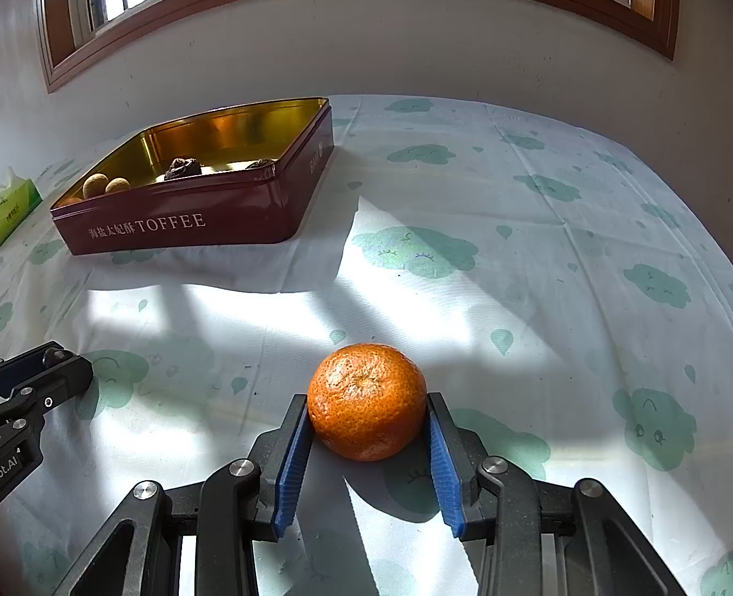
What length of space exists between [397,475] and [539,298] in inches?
4.69

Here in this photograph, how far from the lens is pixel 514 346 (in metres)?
0.14

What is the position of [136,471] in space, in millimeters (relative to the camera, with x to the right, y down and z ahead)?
(-99, 72, 103)

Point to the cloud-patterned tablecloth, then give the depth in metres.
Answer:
[558,277], 0.176 metres

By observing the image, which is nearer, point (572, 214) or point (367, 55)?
point (572, 214)

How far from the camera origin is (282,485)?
0.07 metres

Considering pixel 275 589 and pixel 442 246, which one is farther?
pixel 442 246

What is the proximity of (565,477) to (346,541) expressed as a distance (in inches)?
3.44

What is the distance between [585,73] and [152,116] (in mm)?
932

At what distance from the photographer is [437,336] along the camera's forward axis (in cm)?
14.9

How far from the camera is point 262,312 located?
0.16 meters

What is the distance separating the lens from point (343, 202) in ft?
0.75

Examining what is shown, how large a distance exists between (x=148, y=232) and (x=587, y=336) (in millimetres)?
284

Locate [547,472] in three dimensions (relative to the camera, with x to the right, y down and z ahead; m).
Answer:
(0.071, 0.067, 0.103)

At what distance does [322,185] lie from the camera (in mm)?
249

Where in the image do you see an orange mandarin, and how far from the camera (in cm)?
[367,402], 9.7 cm

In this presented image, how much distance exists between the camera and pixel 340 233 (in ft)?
0.67

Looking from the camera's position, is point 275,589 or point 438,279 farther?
point 438,279

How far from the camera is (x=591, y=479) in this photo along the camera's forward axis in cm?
6.2
